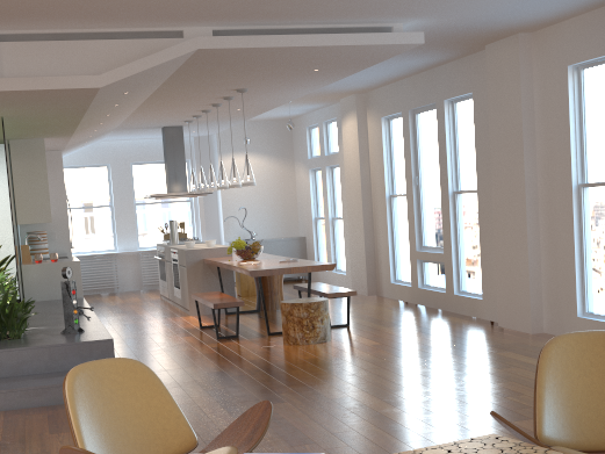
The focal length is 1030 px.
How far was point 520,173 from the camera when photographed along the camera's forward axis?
9.39m

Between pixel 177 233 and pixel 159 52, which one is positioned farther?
pixel 177 233

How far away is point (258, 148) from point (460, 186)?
673 centimetres

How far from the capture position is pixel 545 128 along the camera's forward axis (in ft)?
30.1

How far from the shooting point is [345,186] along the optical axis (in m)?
15.0

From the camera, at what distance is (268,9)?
740 cm

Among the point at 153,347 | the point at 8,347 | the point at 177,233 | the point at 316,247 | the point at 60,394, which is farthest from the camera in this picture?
the point at 316,247

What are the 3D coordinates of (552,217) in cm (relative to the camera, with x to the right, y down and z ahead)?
(222, -8, 913)

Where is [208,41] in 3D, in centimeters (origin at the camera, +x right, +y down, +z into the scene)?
(-70, -137, 781)

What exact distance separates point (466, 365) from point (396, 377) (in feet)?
2.21

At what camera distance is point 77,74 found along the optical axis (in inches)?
303

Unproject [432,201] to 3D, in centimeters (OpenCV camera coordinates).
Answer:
(151, -29, 1201)

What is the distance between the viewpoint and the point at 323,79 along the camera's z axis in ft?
33.9

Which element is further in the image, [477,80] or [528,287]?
[477,80]

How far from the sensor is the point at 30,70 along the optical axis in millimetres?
7611

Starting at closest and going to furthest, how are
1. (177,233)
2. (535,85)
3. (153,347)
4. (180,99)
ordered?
(535,85) → (153,347) → (180,99) → (177,233)

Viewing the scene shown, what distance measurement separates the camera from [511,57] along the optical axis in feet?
31.0

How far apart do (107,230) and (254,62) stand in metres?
9.38

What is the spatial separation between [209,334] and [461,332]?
2.75 metres

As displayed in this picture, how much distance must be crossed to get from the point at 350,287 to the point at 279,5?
8255mm

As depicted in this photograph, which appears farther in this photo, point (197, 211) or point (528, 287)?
point (197, 211)

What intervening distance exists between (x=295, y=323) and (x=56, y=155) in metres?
6.33

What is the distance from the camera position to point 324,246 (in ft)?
54.3
